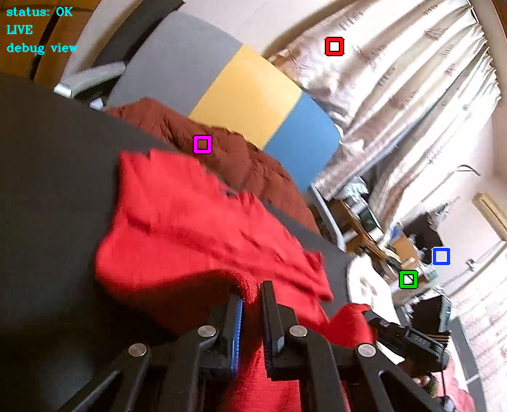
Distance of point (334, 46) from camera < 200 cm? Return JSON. {"value": true}
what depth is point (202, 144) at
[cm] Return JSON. {"value_cm": 68.7}
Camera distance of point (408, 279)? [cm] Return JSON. {"value_cm": 198.7}
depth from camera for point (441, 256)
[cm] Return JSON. {"value_cm": 211.2}
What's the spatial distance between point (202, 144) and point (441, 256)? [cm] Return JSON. {"value_cm": 310.5}
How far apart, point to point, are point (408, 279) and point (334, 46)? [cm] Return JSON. {"value_cm": 238.3}
